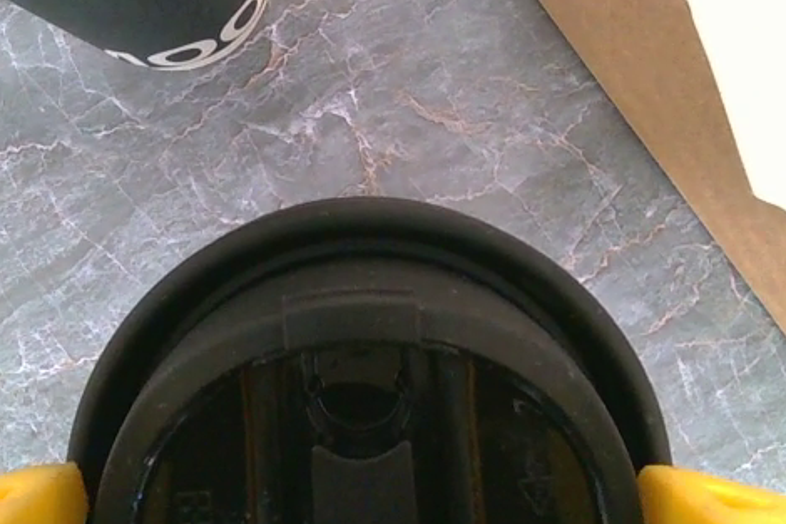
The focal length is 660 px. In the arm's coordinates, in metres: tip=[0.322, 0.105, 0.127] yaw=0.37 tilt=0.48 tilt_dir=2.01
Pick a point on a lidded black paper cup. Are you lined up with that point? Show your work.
Lidded black paper cup: at (368, 359)
Going straight down, the gripper lands at: (360, 498)
Error right in the image ≈ 0.002 m
Error up in the image ≈ 0.021 m
Image right, in the arm's axes = (cos(yaw), sin(yaw)) = (cos(0.37), sin(0.37)) = (0.932, 0.362)
Image up, in the arm's axes = (-sin(yaw), cos(yaw)) = (-0.362, 0.932)
Move = error right × image right + error up × image up = 0.002 × (0.932, 0.362) + 0.021 × (-0.362, 0.932) = (-0.006, 0.020) m
Target = tip + move = (0.322, 0.105) + (-0.006, 0.020) = (0.316, 0.125) m
Distance to move = √((-0.006)² + 0.020²) = 0.021 m
Lined up (within 0.02 m)? 0.021 ≥ 0.02, so no
